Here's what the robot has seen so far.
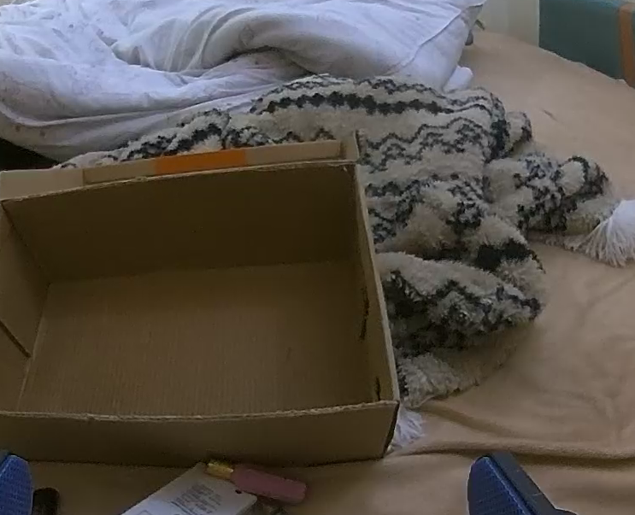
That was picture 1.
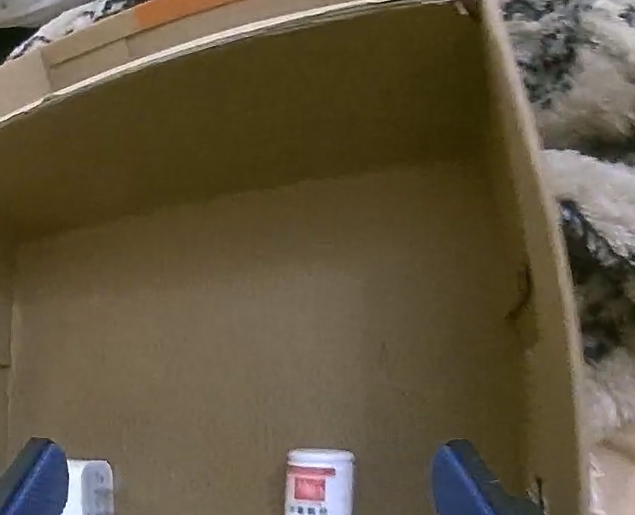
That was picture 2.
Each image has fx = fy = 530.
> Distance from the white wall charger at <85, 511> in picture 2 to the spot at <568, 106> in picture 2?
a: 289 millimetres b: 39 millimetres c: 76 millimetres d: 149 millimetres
a
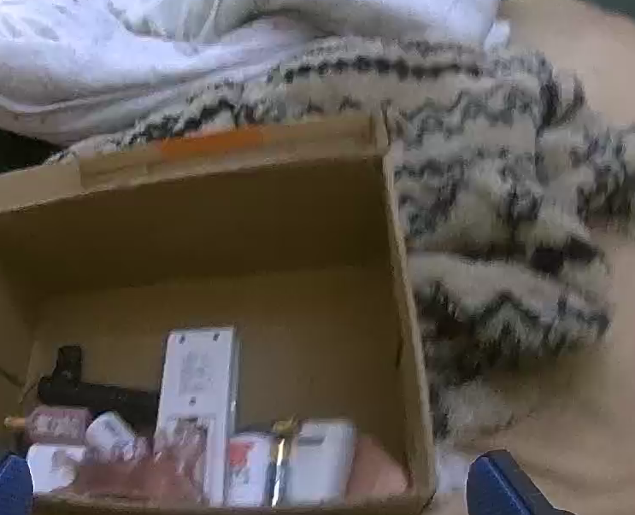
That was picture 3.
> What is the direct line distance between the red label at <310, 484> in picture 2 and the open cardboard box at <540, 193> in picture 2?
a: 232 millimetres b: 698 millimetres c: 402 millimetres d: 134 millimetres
d
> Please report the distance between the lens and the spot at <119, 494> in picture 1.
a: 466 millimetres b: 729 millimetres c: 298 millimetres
c
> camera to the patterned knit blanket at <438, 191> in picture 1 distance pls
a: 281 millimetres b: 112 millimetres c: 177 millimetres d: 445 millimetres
d
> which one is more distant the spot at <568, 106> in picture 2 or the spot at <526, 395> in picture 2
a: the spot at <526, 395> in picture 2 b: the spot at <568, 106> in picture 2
b
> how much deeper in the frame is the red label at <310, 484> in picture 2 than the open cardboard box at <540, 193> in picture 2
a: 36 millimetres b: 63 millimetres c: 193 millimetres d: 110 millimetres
b
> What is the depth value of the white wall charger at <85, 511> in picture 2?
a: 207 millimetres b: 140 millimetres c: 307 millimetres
a
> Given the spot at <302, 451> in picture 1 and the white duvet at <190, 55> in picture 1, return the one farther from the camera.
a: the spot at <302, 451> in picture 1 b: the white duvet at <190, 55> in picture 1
b
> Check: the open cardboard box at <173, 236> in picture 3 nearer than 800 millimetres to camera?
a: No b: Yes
b
